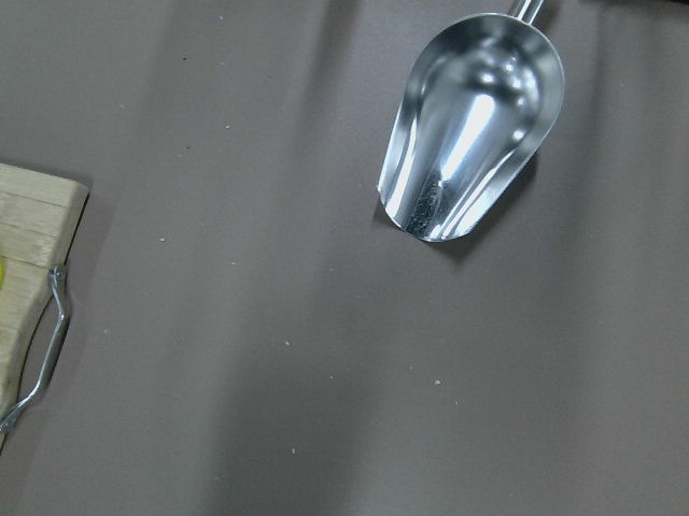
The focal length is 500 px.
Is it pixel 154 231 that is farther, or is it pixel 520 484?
pixel 154 231

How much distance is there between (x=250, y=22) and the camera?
0.386 m

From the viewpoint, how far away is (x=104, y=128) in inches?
14.94

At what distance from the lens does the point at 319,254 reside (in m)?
0.349

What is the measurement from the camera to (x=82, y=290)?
1.175 feet

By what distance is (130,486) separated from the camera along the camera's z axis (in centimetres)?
33.1

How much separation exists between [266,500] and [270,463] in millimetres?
23

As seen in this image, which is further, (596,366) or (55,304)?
(55,304)

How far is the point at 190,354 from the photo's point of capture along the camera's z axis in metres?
0.343

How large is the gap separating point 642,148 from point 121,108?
0.381 metres

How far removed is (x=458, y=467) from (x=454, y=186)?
18.1 centimetres

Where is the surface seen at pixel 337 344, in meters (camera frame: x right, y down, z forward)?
(-0.006, 0.060, 0.337)

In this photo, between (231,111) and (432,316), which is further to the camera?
(231,111)

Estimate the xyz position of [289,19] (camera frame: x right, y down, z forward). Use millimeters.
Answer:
(-44, -183, 383)

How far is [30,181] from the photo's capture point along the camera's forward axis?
14.08 inches

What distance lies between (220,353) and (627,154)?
0.312 metres

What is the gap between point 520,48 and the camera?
32.0cm

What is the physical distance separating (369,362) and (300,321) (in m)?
0.054

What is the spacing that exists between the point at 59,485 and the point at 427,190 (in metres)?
0.318

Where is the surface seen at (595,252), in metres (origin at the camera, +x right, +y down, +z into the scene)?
(0.167, -0.003, 0.333)

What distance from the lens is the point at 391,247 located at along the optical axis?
1.133ft
